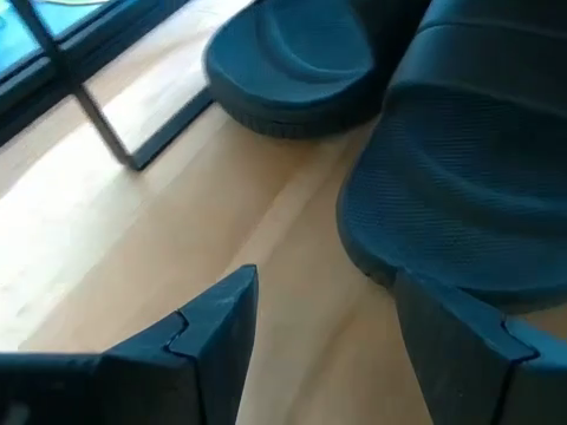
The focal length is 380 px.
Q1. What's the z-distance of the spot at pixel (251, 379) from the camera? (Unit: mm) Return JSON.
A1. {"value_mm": 113}

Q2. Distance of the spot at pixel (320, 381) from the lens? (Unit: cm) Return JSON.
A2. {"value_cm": 11.0}

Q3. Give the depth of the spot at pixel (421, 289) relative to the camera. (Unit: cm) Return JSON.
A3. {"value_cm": 8.7}

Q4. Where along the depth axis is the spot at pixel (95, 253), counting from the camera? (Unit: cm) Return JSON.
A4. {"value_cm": 14.8}

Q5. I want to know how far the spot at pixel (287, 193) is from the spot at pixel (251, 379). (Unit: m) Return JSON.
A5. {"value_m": 0.071}

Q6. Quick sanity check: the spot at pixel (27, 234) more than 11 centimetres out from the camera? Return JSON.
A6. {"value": true}

